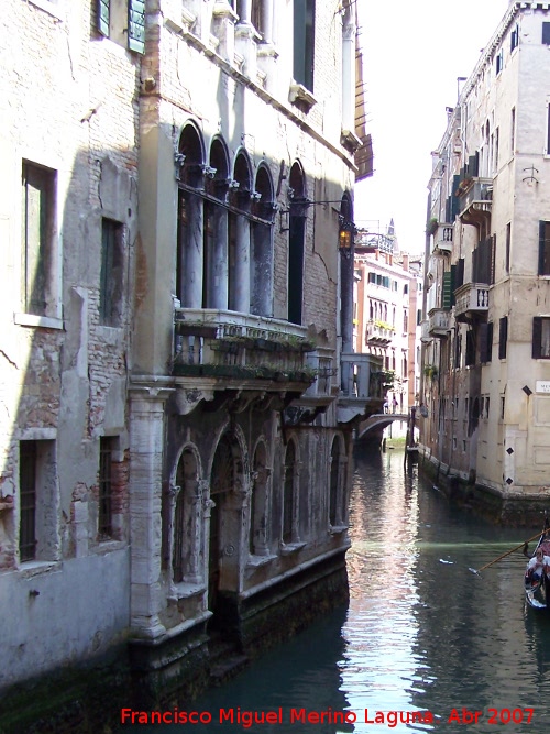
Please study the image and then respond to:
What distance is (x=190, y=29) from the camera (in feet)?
42.4

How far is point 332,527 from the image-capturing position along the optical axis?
1852 centimetres

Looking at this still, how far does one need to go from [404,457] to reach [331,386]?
145 feet

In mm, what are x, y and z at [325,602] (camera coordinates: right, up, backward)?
(714, -3359, -17906)

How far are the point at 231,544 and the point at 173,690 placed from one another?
2.60 metres

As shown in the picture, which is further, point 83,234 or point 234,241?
point 234,241

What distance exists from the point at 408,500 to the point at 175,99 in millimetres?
27467

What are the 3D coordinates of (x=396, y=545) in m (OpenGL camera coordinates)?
(2.59, -3.80, -26.73)

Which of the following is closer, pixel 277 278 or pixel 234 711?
pixel 234 711

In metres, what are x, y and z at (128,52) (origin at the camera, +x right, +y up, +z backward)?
(-1.35, 2.90, -11.55)

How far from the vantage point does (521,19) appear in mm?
30172

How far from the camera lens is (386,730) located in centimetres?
1260

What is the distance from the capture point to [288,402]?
15.1 metres

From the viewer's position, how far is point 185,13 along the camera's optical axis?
499 inches

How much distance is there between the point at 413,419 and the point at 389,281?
61.3 feet

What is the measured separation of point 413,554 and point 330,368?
9.59 metres

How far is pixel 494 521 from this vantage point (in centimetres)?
3078

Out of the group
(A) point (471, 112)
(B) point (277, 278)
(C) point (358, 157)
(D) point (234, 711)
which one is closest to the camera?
(D) point (234, 711)

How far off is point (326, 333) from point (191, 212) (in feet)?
17.9

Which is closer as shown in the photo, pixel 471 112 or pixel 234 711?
pixel 234 711

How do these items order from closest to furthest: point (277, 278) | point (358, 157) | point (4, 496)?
point (4, 496)
point (277, 278)
point (358, 157)

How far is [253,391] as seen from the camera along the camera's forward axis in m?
13.5

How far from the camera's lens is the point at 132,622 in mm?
11656
